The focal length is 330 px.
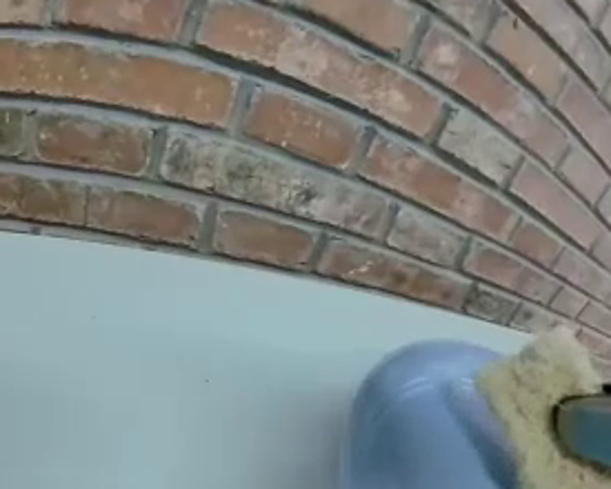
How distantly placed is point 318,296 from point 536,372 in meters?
0.17

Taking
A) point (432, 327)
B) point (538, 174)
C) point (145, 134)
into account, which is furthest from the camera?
point (538, 174)

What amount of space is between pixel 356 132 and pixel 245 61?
0.395 feet

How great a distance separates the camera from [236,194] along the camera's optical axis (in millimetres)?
348

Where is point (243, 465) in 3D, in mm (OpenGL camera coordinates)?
(-30, -92, -123)

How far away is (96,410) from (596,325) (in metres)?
0.87

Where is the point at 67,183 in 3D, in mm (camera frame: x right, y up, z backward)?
(-226, 71, -310)

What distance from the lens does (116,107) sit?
29.4cm

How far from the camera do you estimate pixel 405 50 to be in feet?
1.03

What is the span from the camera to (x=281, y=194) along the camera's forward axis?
1.171ft

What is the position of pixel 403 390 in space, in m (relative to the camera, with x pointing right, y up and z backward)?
(0.048, -0.070, -0.149)

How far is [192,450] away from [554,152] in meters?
0.49

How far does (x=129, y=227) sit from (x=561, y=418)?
38.4cm

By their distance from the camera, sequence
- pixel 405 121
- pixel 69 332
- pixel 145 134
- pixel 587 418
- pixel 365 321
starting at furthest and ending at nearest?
pixel 405 121 → pixel 145 134 → pixel 365 321 → pixel 69 332 → pixel 587 418

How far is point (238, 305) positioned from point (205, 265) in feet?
0.15

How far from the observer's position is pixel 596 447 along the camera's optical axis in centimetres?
8.9

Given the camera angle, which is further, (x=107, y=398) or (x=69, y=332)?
(x=69, y=332)

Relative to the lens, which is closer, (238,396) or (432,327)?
(238,396)

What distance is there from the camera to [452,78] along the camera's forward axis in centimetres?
33.1

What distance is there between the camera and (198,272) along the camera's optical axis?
236mm

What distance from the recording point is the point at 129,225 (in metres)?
0.34

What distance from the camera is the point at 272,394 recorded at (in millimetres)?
163

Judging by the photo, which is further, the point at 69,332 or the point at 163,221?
the point at 163,221
